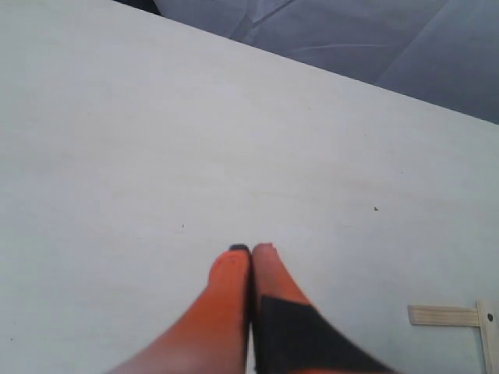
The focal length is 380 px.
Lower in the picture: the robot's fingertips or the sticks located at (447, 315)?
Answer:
The sticks located at (447, 315).
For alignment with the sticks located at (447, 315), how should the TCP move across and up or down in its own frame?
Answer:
20.5 cm right / 21.0 cm down.
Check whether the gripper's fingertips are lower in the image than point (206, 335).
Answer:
No.
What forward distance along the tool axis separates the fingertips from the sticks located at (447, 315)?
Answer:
22.2 cm.
